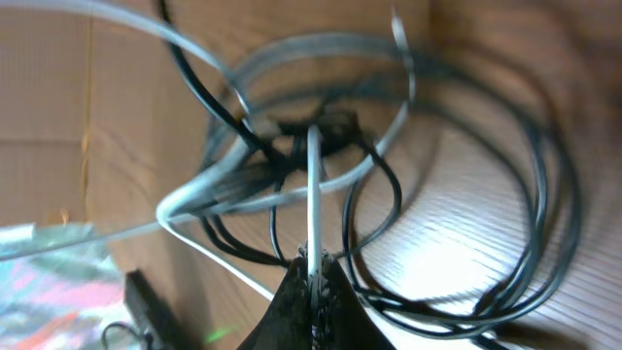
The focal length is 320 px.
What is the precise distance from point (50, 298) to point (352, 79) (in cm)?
100.1

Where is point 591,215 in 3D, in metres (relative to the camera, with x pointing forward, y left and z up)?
(0.141, -0.128, -0.019)

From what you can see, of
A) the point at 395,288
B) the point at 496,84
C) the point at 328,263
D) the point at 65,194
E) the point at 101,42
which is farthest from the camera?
the point at 65,194

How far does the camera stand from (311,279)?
81mm

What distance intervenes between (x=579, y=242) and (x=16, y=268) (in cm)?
102.9

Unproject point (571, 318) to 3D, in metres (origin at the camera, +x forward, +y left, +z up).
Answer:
(0.147, -0.124, -0.068)

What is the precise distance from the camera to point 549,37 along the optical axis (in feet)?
0.483

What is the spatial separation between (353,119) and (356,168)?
0.116ft

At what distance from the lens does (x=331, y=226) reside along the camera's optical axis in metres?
0.245

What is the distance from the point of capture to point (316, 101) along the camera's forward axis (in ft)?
0.789

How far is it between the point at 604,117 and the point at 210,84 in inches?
12.86

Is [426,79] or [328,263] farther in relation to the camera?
[426,79]

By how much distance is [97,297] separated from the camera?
903mm

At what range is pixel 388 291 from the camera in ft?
0.702

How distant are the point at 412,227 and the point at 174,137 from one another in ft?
1.127

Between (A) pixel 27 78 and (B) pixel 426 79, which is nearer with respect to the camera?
(B) pixel 426 79

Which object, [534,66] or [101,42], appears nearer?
[534,66]

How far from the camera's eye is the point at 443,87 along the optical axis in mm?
182

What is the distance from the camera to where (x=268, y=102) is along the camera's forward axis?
0.275 metres

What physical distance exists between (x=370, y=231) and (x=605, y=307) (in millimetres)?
122

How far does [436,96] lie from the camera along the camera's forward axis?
0.185 metres

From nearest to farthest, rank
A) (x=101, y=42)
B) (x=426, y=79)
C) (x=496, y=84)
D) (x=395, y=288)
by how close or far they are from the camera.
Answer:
1. (x=496, y=84)
2. (x=426, y=79)
3. (x=395, y=288)
4. (x=101, y=42)

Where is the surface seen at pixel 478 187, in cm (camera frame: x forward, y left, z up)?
(17.2, -9.3, -0.8)
